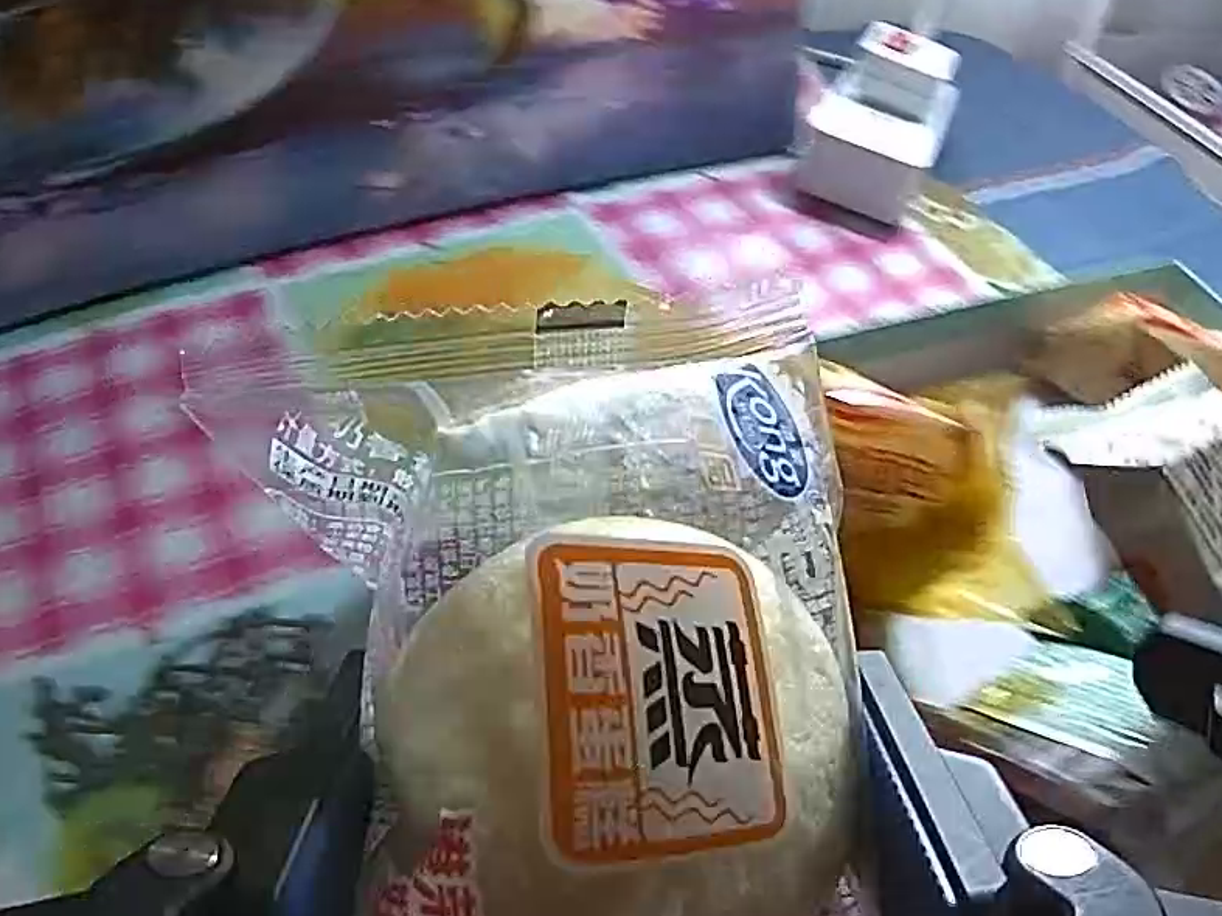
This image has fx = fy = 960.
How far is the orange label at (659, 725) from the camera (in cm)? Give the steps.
True size ≈ 2.8 cm
Edge pixels: (647, 544), (669, 854)
Size in the image = sqrt((669 - 647)^2 + (854 - 544)^2) = 311 px
Depth = focal length * true size / size in the image = 960 * 2.8 / 311 = 8.6 cm
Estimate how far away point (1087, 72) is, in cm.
56.4
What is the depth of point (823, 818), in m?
0.086
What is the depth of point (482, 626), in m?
0.082
